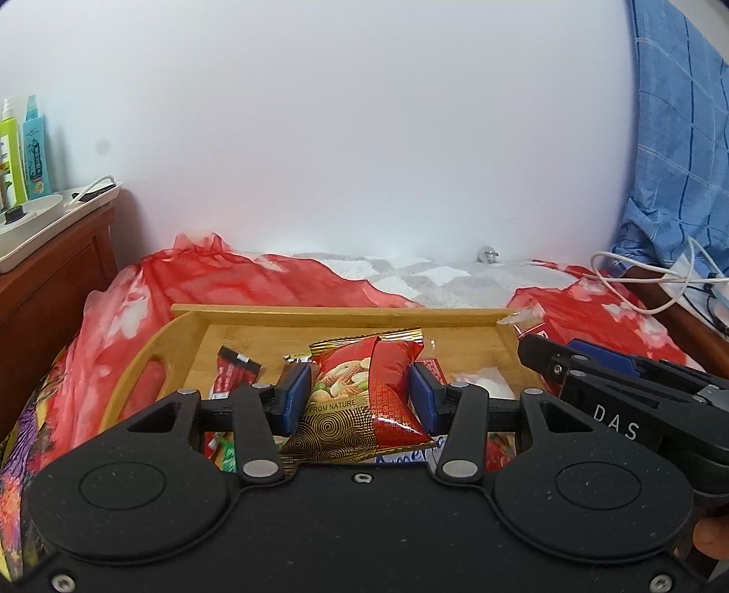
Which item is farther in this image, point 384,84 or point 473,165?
point 473,165

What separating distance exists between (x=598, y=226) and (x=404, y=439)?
0.69 metres

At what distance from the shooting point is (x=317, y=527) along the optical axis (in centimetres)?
4.6

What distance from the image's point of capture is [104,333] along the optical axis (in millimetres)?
310

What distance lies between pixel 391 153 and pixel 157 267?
40.2 centimetres

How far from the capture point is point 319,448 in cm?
11.1

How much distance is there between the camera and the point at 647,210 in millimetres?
466

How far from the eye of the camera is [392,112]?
0.46 m

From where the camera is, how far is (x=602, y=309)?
432mm

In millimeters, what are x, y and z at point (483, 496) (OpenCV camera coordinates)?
(22, 39, 52)

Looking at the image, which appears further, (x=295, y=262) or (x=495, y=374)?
(x=295, y=262)

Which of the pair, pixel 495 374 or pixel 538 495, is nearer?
pixel 538 495

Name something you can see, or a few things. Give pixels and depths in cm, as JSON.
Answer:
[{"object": "wooden tray", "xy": [346, 315], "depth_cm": 33.0}, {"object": "red nut packet", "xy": [365, 392], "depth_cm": 12.4}]

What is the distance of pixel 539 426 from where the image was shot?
0.07 m

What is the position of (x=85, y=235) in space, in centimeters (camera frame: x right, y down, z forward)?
(-39.1, -7.5, 35.8)

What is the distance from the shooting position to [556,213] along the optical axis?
56.4cm

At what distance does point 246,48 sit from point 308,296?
38.1 centimetres

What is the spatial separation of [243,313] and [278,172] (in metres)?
0.27
